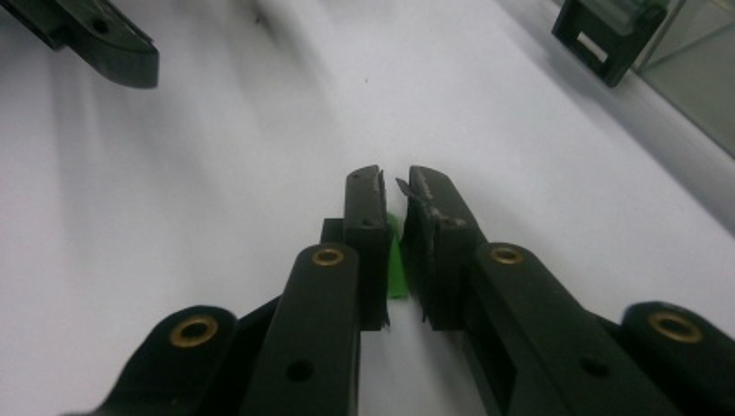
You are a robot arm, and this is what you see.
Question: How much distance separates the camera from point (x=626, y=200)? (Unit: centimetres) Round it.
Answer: I'd estimate 10 centimetres.

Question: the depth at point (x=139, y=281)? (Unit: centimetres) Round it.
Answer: Point (x=139, y=281) sits about 13 centimetres away.

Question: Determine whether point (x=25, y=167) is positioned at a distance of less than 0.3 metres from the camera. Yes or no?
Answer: yes

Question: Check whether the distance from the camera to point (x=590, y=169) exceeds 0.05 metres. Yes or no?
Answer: yes

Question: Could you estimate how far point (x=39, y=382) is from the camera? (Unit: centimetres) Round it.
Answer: 12 centimetres.

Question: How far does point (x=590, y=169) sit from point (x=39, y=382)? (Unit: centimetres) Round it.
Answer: ~18 centimetres

